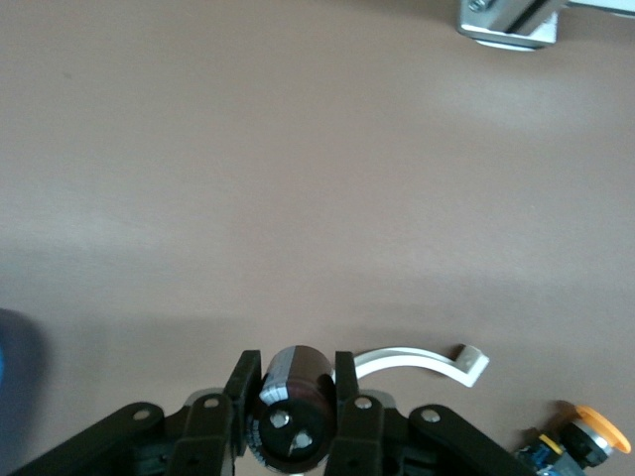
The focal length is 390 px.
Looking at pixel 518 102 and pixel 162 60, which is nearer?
pixel 162 60

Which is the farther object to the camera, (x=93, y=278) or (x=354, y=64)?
(x=354, y=64)

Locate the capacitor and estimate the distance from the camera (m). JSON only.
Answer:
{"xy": [294, 409], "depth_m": 0.125}

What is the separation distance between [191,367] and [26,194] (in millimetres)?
175

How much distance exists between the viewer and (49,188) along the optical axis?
0.920 ft

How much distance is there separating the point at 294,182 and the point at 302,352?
0.551 ft

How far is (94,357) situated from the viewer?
275mm

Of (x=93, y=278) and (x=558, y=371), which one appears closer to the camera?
(x=93, y=278)

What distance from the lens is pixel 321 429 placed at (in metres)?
0.124

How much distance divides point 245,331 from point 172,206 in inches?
4.27

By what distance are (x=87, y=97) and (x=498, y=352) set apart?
37.2 cm

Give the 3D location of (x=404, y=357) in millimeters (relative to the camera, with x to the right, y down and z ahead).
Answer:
(59, 81, 270)

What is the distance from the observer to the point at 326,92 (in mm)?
302

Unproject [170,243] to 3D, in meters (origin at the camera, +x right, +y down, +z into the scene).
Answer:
(-0.112, 0.001, 0.286)

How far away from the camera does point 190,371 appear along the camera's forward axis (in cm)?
28.1

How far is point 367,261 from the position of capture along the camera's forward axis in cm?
29.7

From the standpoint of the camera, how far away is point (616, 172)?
318 millimetres

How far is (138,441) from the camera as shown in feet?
0.332
